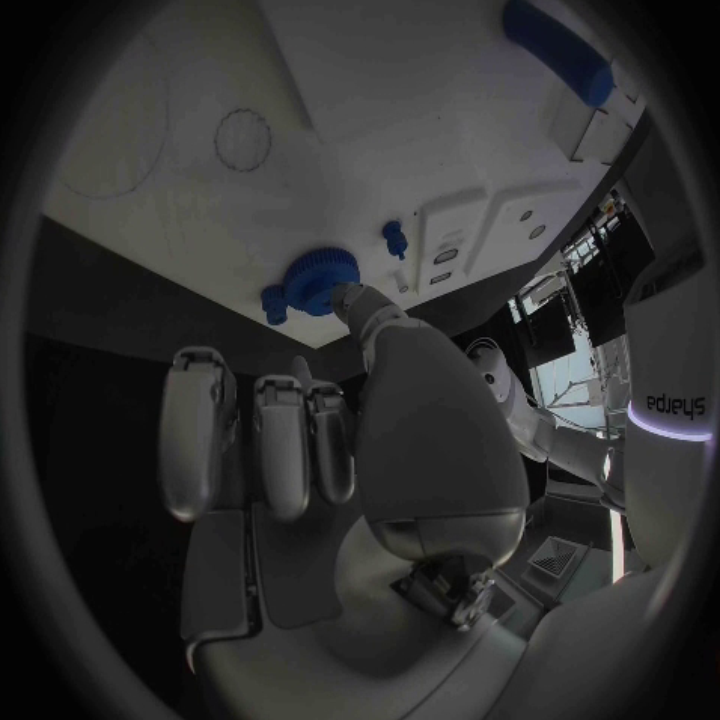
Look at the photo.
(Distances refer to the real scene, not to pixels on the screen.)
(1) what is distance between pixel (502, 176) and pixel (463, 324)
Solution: 47.1 centimetres
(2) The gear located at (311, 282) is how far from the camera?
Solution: 13.4 centimetres
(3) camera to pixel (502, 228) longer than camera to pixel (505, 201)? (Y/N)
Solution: Y
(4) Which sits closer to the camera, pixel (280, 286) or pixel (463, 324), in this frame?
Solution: pixel (280, 286)
